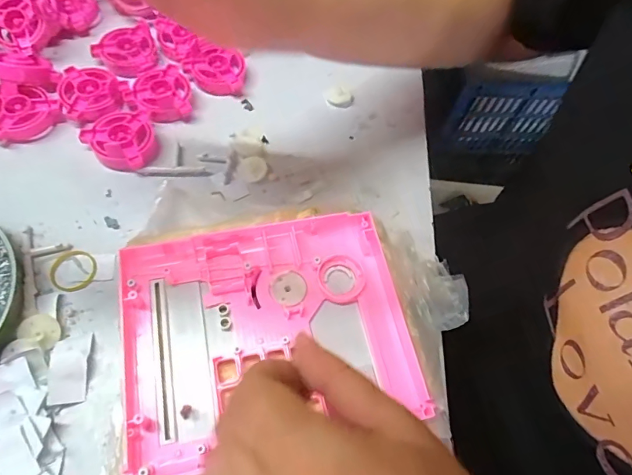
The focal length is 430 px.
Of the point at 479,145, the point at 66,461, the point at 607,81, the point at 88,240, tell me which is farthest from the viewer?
the point at 479,145

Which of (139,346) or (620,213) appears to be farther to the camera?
(139,346)

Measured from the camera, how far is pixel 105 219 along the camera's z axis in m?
0.313

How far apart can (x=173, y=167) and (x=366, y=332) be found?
0.638ft

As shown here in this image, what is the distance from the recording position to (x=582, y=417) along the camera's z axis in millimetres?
204

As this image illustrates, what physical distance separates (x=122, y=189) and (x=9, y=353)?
13.4 centimetres

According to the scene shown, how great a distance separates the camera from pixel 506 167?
108.5cm

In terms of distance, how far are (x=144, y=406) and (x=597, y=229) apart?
0.244 metres

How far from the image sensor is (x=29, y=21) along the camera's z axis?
0.360 metres

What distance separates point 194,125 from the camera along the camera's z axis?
369 millimetres

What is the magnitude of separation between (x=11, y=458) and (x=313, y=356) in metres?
0.186

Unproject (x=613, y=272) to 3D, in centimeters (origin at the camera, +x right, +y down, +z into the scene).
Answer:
(12.8, 1.5, 18.8)

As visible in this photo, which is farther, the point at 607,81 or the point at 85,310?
the point at 85,310

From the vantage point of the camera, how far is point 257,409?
0.485ft

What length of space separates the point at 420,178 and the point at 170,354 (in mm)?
239

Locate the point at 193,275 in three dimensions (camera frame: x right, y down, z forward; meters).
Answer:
(-0.077, 0.024, 0.270)

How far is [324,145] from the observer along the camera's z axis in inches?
14.71

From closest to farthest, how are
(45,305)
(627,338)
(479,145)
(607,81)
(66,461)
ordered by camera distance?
(627,338) → (607,81) → (66,461) → (45,305) → (479,145)

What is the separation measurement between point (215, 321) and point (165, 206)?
103 millimetres

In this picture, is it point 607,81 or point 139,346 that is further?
point 139,346

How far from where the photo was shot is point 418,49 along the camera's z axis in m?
0.294

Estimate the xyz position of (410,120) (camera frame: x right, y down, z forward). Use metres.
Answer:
(0.087, -0.107, 0.396)

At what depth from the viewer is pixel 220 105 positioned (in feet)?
1.240
